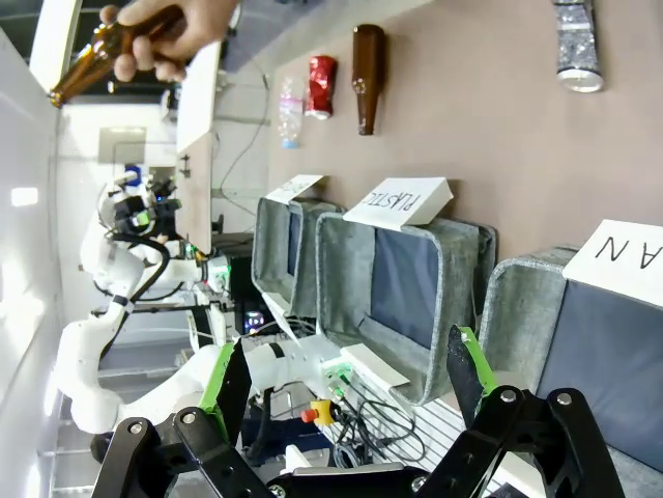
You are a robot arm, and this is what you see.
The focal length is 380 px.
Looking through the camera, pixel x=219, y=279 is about 194.4 centimeters away.
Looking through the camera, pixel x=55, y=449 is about 264.6 centimeters away.
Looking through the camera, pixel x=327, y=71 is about 70.5 centimeters away.
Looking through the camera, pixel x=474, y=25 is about 41.6 centimeters away.
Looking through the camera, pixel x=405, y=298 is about 58.0 centimeters away.
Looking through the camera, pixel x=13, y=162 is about 276.2 centimeters away.
